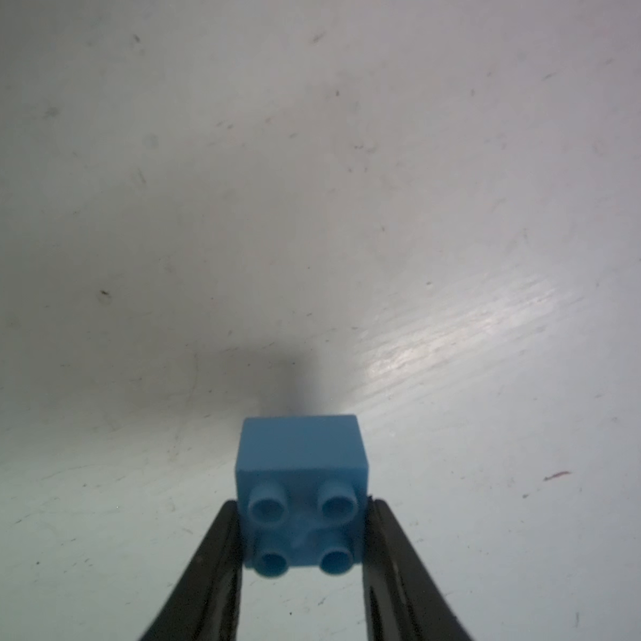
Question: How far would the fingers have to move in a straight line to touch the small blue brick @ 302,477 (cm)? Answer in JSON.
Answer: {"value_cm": 1.8}

